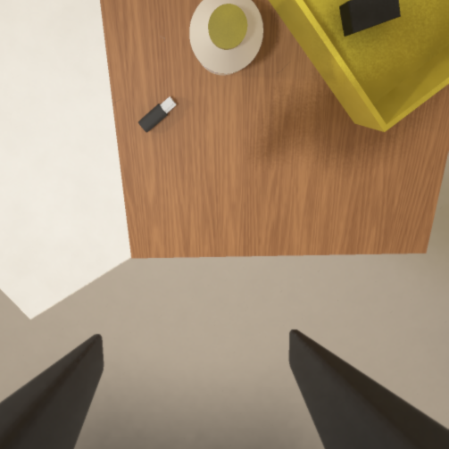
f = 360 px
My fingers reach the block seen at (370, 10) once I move 172 millimeters right, 229 millimeters up and 242 millimeters forward.
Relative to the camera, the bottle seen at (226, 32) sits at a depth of 277 millimeters.
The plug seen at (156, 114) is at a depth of 418 millimeters.
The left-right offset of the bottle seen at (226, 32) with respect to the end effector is 25 millimeters right.
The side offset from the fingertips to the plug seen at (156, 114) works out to 43 millimeters left.
